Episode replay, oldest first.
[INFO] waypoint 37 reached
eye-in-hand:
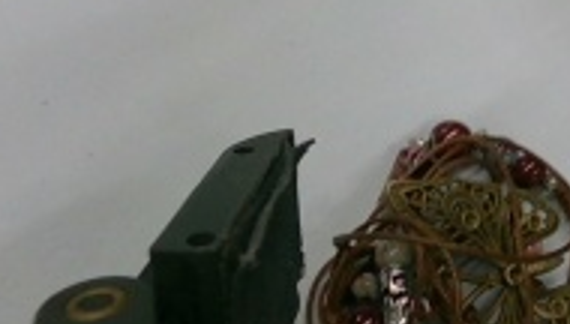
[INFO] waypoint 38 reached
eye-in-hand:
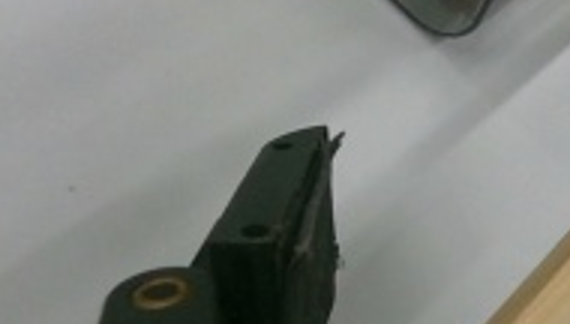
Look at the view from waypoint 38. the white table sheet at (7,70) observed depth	151 mm
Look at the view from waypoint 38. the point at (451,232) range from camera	141 mm
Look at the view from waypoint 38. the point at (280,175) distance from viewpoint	87 mm
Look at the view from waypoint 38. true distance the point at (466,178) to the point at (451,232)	14 mm
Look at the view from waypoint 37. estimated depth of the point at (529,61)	158 mm
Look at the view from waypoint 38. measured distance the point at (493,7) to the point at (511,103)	27 mm
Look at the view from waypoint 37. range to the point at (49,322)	68 mm
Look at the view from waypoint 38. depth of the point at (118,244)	137 mm
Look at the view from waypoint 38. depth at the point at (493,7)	140 mm
